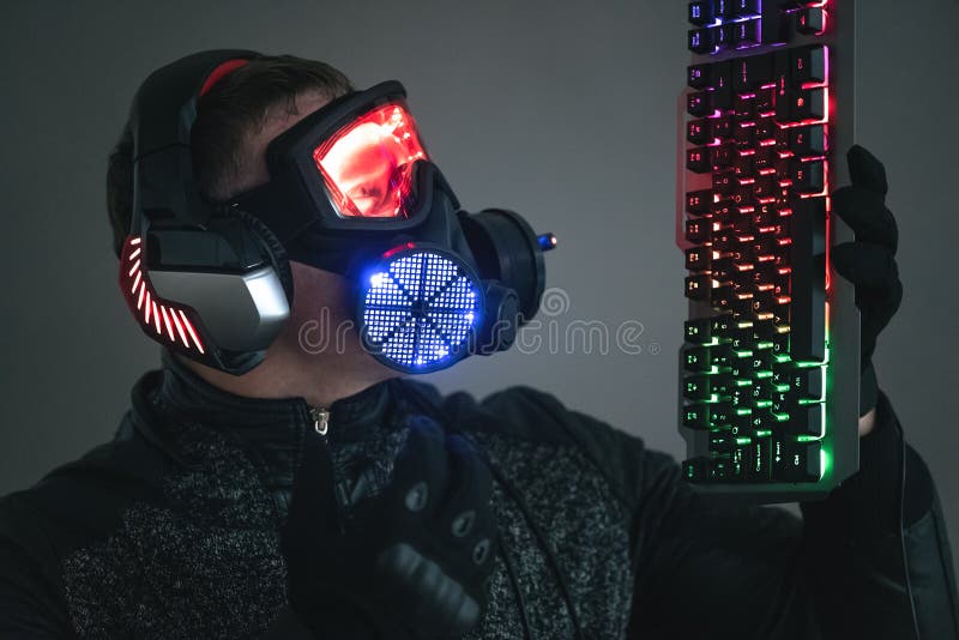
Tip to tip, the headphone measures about 207 mm.
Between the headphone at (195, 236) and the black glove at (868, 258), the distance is 439 mm.
